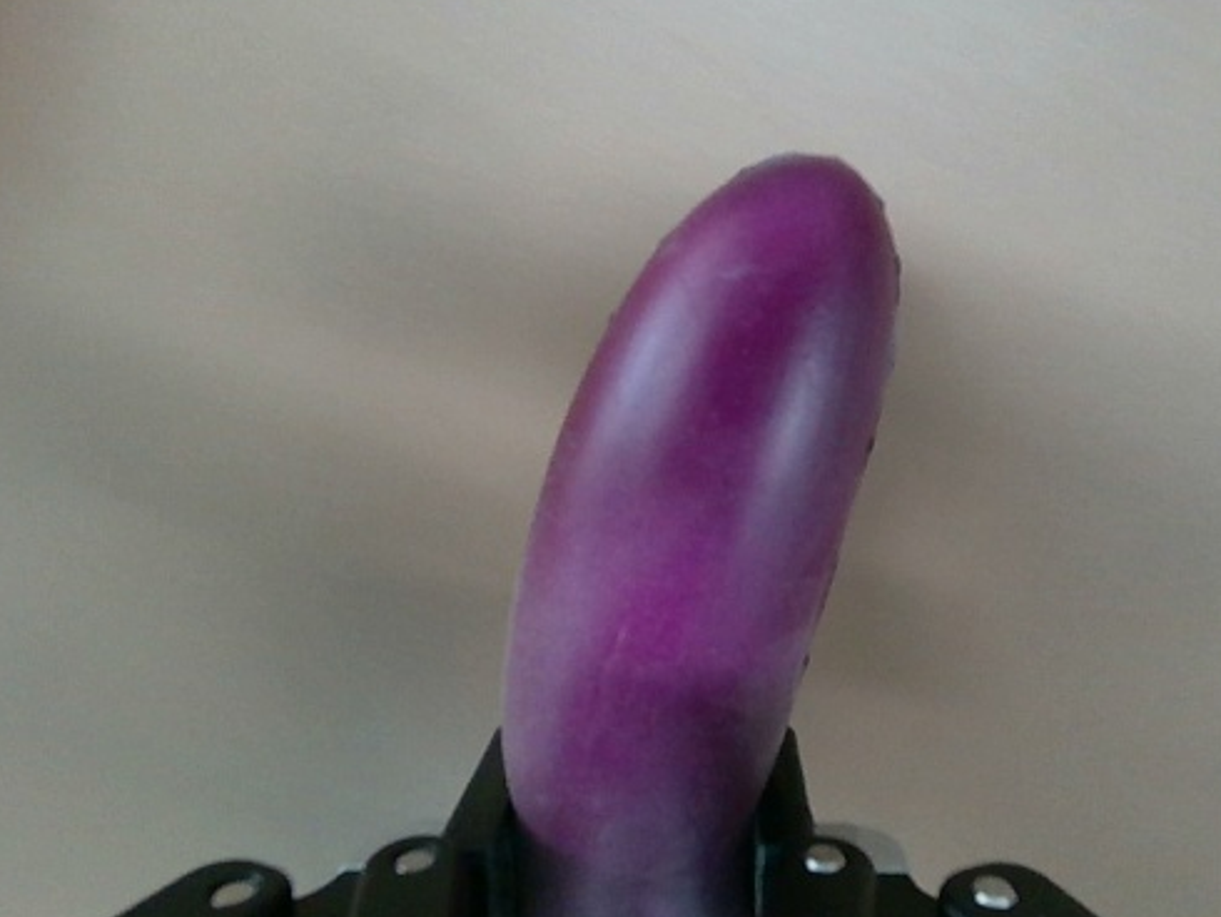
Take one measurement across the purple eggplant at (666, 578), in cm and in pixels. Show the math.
Actual size: about 3.5 cm
Opposite edges: (530, 544), (817, 616)
Apparent size = sqrt((817 - 530)^2 + (616 - 544)^2) = 296 px
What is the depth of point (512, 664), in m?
0.12
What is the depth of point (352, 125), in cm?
20.2
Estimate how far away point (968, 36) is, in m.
0.19
